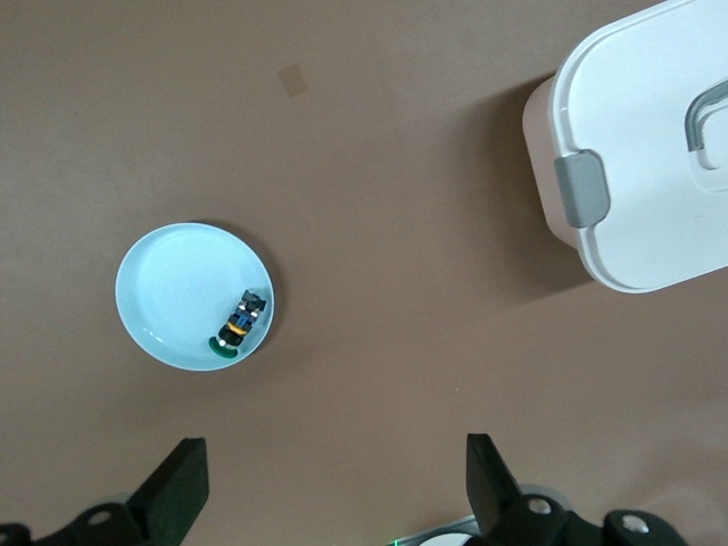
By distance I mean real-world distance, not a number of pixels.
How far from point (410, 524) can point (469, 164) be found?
522mm

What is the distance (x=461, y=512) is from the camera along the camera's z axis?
25.63 inches

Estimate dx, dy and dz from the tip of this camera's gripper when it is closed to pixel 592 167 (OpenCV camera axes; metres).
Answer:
(0.201, -0.156, 0.208)

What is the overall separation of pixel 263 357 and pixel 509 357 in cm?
32.4

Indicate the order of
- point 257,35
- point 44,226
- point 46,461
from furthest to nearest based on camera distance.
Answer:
point 46,461 → point 44,226 → point 257,35

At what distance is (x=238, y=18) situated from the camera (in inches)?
18.25

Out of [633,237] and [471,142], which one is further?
[471,142]

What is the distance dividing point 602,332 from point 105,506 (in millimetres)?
611

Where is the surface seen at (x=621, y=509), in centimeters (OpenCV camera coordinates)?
(38.7, 35.3, 66.7)

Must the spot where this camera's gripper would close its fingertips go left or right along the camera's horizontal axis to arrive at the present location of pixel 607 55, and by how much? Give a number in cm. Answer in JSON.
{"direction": "right", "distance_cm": 20.3}

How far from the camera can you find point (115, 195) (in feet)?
1.650

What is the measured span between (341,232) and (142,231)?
0.768 ft

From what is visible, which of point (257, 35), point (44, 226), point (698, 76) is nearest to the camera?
point (698, 76)

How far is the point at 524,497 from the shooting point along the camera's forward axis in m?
0.109

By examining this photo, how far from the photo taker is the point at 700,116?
0.368 metres

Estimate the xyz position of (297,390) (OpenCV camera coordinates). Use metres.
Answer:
(-0.093, 0.149, 0.582)

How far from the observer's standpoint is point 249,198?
514 millimetres

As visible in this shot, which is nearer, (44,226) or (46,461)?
(44,226)

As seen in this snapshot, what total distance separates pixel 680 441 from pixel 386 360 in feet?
1.506

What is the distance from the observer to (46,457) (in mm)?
586

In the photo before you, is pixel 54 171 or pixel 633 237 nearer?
pixel 633 237

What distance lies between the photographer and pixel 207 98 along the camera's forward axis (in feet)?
1.582

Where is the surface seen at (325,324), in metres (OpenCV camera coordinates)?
(-0.053, 0.059, 0.561)

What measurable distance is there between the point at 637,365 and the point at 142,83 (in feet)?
2.333

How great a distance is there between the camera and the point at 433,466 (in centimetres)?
62.7

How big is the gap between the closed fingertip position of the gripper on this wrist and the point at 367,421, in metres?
0.456

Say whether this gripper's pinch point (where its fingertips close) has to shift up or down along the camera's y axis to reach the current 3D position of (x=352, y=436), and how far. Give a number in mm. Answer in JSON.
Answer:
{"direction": "down", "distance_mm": 155}
